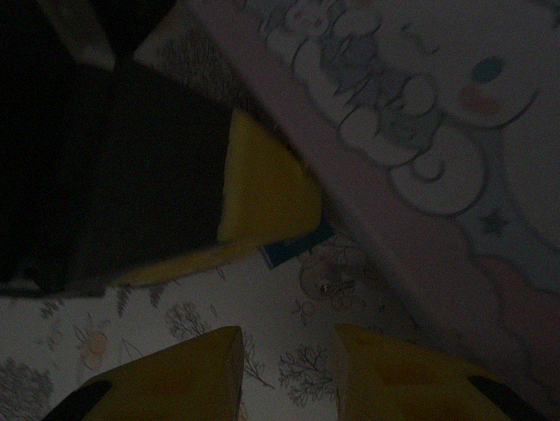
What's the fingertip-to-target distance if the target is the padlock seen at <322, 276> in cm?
6.0cm
